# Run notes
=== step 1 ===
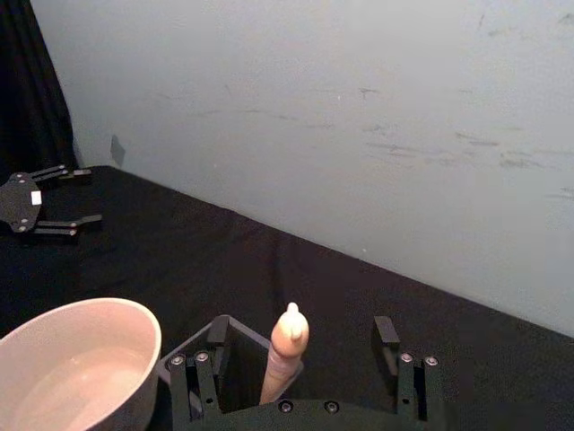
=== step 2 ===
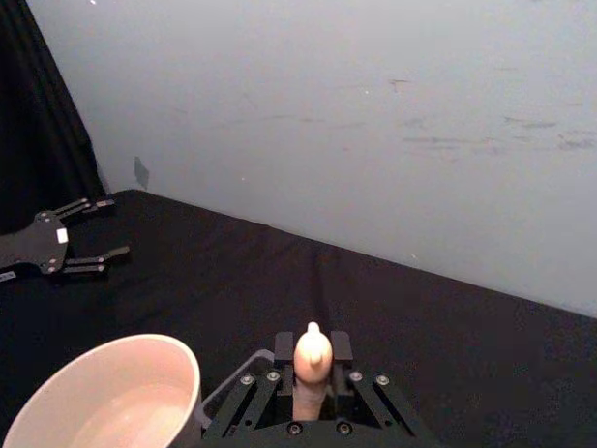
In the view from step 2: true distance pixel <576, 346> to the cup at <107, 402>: 0.41 meters
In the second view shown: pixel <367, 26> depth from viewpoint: 0.38 meters
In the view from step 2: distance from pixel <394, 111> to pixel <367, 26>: 0.09 meters
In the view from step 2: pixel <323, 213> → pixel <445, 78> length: 0.24 meters
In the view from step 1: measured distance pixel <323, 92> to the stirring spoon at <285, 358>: 0.35 meters
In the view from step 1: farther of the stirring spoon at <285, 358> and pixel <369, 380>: pixel <369, 380>
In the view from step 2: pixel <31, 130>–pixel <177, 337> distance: 0.74 meters
